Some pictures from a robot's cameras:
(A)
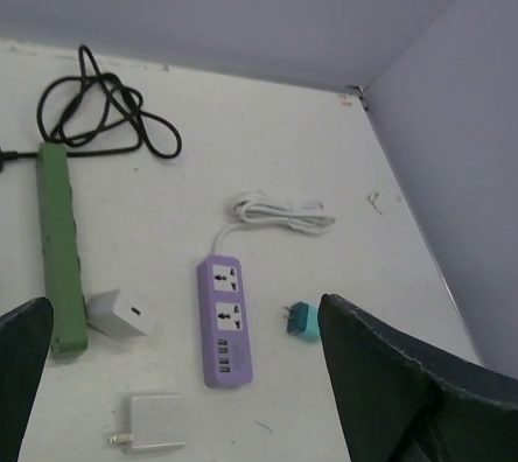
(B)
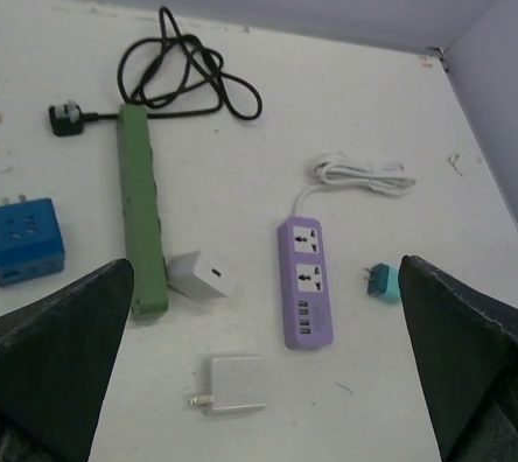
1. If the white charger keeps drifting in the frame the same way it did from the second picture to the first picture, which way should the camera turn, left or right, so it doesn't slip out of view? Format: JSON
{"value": "left"}
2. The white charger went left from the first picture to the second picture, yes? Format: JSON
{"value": "no"}
